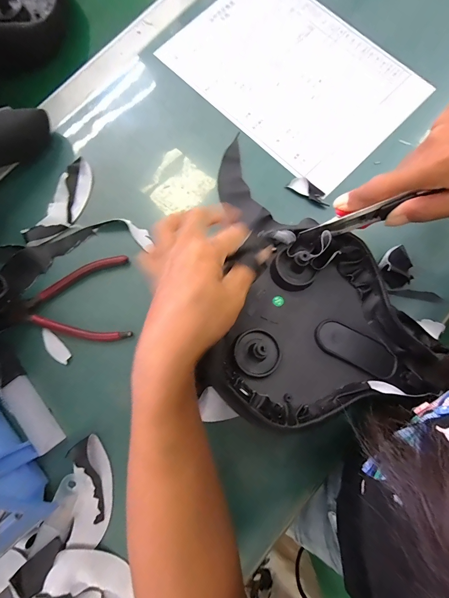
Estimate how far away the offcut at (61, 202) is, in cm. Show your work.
Edge pixels: (88, 163), (30, 246)
Physical size: about 11.7 cm
Size in pixels = sqrt((88 - 30)^2 + (246 - 163)^2) = 101 px
Focal length: about 290 px
Depth = focal length * physical size / size in pixels = 290 * 11.7 / 101 = 33.6 cm
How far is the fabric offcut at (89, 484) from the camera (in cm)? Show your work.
Edge pixels: (93, 433), (88, 548)
Physical size: about 11.3 cm
Size in pixels = sqrt((93 - 88)^2 + (548 - 433)^2) = 115 px
Depth = focal length * physical size / size in pixels = 290 * 11.3 / 115 = 28.5 cm
